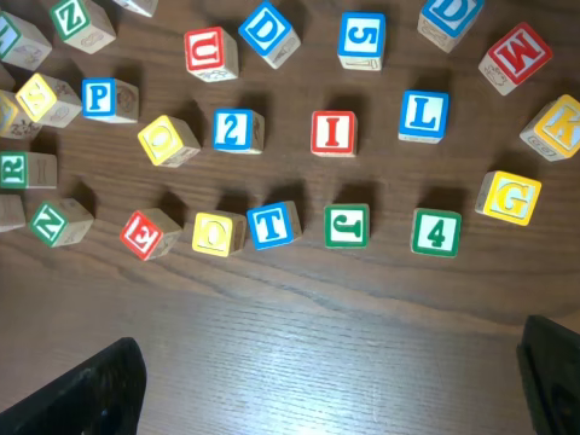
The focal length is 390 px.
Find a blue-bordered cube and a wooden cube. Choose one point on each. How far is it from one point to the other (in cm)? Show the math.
Blue-bordered cube: pixel (364, 24), depth ≈ 26.7 cm
Wooden cube: pixel (168, 139), depth ≈ 29.9 cm
Difference across the image ≈ 16.3 cm
Depth difference = 29.9 − 26.7 = 3.2 cm
Total distance = √(difference across the image² + depth difference²) = √(16.3² + 3.2²) = 16.6 cm
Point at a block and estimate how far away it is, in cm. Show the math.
Position in the image: (566, 125)
Opposite edges: (542, 110), (579, 147)
Size in the image = √((579 − 542)² + (147 − 110)²) = 52 px
True size ≈ 3.4 cm
Depth = focal length × true size / size in the image = 390 × 3.4 / 52 = 25.5 cm
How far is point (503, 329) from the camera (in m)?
0.292
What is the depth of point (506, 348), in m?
0.292
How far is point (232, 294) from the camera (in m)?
0.330
